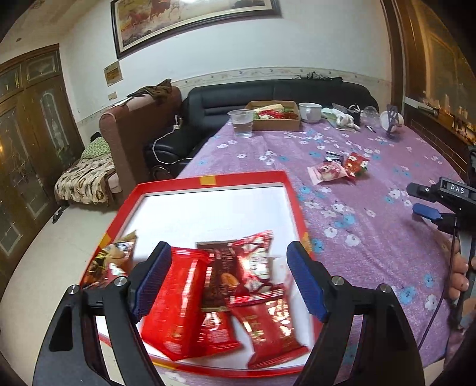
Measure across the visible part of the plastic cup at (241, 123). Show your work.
Actual size ≈ 6.1 cm
Opposite edges: (231, 123), (253, 123)
Size in the image = 253 - 231 = 22 px
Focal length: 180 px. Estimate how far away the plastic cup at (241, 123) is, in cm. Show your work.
Distance from the camera = focal length * actual size / size in the image = 180 * 6.1 / 22 = 49.9 cm
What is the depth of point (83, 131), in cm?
226.9
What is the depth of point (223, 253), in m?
0.166
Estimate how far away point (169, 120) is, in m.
1.496
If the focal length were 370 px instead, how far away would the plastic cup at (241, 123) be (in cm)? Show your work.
Distance from the camera = focal length * actual size / size in the image = 370 * 6.1 / 22 = 102.6 cm
